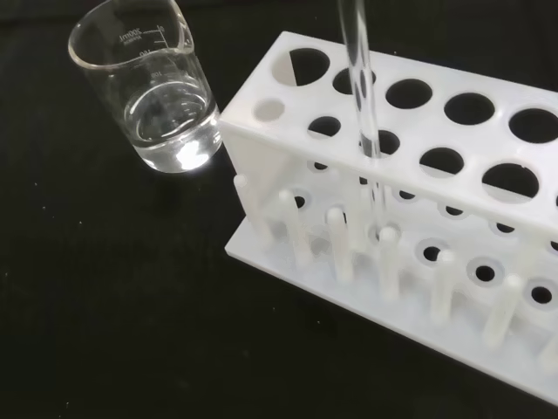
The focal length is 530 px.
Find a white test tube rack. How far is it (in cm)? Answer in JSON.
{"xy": [467, 262], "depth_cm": 28.8}
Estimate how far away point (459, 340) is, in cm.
26.7
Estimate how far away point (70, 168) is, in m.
0.393
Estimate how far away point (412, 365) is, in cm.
27.1
